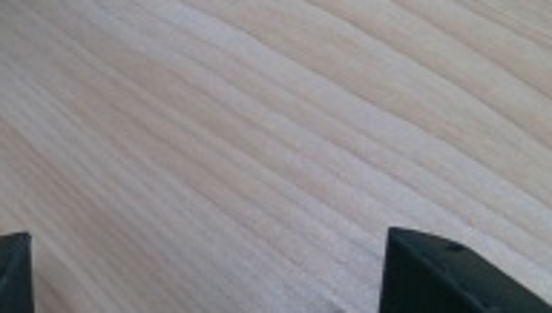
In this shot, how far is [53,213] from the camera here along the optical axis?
4.52 inches

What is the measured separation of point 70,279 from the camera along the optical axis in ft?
0.351

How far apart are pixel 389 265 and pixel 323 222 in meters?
0.034

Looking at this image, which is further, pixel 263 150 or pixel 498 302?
pixel 263 150

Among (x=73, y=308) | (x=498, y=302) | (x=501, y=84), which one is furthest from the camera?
(x=501, y=84)

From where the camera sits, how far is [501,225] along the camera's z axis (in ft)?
0.423

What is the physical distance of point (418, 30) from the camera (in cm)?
16.1

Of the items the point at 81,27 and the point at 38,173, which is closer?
the point at 38,173

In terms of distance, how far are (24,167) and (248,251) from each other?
48mm

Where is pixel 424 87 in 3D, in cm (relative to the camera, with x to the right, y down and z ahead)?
(3.2, -1.5, 14.9)

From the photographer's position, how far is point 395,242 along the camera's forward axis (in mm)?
90

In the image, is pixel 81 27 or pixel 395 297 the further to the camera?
pixel 81 27

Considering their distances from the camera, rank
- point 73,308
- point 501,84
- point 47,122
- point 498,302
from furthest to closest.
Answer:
1. point 501,84
2. point 47,122
3. point 73,308
4. point 498,302

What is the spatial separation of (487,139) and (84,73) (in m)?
0.087

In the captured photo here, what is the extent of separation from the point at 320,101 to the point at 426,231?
0.120ft

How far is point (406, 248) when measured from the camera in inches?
3.42

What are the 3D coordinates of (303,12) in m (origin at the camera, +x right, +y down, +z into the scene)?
(0.006, -0.034, 0.160)

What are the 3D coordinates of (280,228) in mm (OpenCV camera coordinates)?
(1, 14, 121)

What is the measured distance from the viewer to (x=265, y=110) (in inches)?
5.46

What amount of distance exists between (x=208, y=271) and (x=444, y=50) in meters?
0.081

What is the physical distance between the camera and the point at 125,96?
5.33 inches

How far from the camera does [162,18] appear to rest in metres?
0.152

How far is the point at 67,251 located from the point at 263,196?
39 mm
